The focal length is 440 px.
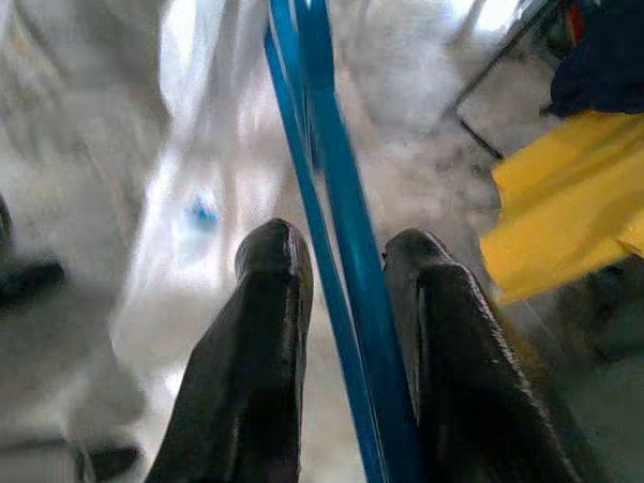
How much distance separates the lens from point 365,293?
8.1 centimetres

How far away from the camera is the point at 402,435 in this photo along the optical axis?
70 millimetres

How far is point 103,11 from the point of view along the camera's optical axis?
1.10 meters

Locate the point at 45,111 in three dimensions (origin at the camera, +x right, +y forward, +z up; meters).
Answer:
(-0.606, 0.934, 0.284)

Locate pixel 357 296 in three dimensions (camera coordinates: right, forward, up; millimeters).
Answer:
(7, 82, -10)

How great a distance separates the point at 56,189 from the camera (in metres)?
0.87

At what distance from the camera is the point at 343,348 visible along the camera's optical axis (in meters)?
0.11

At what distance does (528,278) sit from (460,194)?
0.37 meters

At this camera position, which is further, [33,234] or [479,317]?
[33,234]

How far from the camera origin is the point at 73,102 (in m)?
0.96

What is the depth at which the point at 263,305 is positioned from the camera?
6.7cm

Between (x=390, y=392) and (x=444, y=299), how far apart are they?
19 mm

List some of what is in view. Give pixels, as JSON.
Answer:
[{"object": "blue bars", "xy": [333, 225]}]

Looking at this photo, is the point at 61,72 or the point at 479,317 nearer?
the point at 479,317

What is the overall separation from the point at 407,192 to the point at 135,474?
34.33 inches

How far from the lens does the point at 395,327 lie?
79 millimetres

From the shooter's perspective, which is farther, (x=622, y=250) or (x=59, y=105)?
(x=59, y=105)
